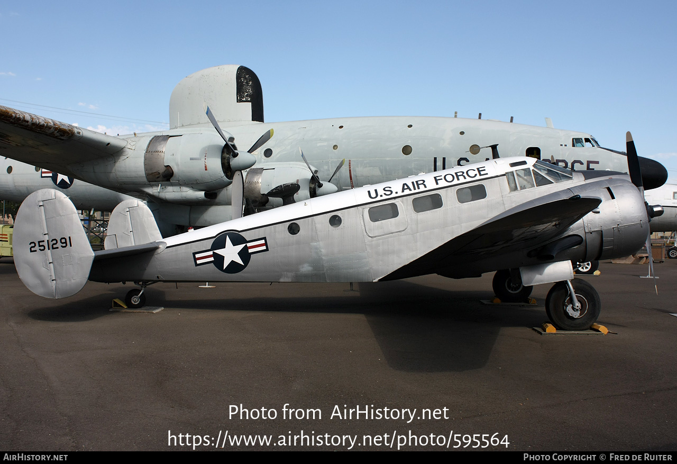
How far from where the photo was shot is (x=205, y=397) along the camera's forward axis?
441 centimetres

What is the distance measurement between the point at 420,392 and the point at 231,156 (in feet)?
29.9

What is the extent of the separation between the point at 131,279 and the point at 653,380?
829cm

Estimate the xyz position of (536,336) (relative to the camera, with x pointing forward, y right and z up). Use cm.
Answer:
(673, 311, -164)

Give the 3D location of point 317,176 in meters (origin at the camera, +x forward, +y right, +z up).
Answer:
(12.89, -0.65, 1.66)

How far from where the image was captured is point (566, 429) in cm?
368

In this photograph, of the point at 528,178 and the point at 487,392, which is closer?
the point at 487,392

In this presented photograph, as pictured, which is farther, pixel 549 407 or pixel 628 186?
pixel 628 186

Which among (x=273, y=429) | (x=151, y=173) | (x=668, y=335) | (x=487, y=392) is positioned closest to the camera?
(x=273, y=429)

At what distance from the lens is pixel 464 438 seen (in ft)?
11.6

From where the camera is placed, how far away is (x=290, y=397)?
14.5ft

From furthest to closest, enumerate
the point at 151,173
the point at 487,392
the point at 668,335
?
the point at 151,173 > the point at 668,335 > the point at 487,392

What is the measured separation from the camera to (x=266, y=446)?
3.43 metres

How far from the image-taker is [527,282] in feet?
23.7

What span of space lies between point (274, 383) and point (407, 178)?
4192 mm

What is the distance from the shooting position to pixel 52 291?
7285 mm

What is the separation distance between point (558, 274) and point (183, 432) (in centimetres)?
601

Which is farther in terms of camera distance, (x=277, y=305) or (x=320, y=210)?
(x=277, y=305)

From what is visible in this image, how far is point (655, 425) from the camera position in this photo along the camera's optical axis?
3744 millimetres

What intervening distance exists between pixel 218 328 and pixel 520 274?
18.4 feet

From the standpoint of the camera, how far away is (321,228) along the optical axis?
7.45m

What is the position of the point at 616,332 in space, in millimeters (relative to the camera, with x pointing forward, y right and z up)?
(6945, 4521, -1632)

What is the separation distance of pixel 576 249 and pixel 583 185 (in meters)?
1.05
